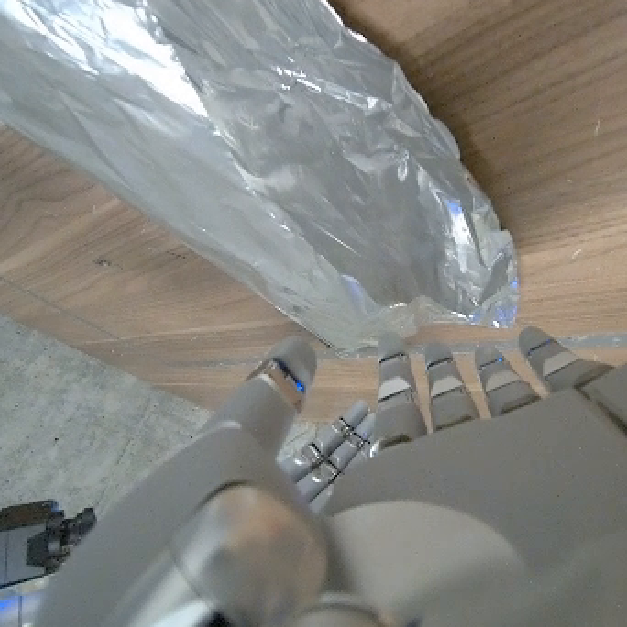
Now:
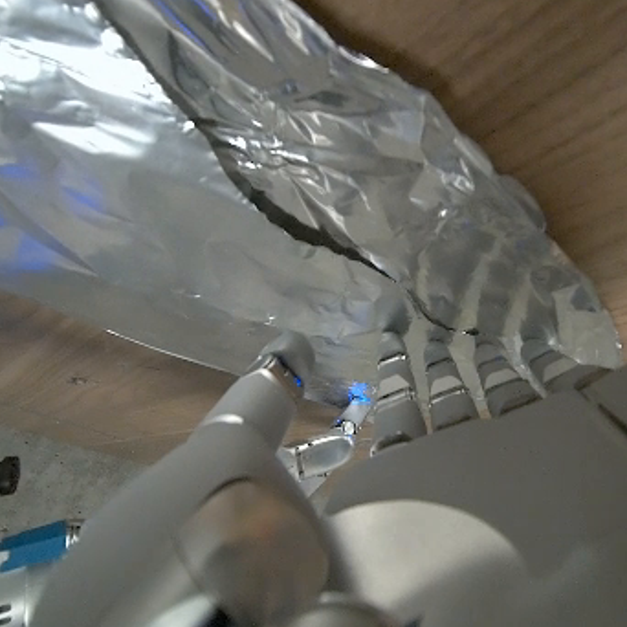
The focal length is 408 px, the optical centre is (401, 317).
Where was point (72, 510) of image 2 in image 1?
[56, 403]
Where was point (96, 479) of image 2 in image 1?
[81, 378]
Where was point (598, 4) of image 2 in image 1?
[547, 16]
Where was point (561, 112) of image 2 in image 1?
[523, 78]
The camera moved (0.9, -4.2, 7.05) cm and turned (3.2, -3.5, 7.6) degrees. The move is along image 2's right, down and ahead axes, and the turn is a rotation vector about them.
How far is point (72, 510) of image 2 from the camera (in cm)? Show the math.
In image 1: (56, 403)
Lens distortion: small, but non-square pixels can throw off triangulation
Depth by eye ≈ 71.4 cm
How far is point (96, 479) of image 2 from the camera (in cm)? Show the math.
In image 1: (81, 378)
Lens distortion: small, but non-square pixels can throw off triangulation
Depth by eye ≈ 74.8 cm
